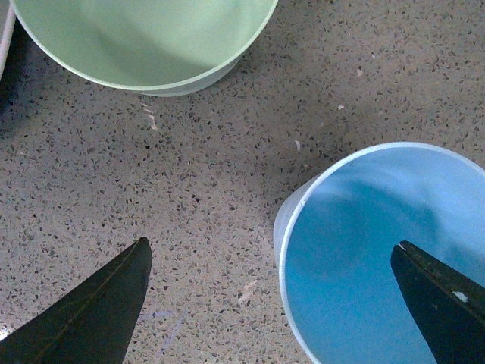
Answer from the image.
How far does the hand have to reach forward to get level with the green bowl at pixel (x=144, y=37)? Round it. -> 0.11 m
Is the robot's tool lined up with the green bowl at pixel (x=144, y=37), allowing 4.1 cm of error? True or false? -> False
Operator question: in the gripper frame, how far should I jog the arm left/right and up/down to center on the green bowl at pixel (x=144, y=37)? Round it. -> 0.06 m to the left / 0.06 m up
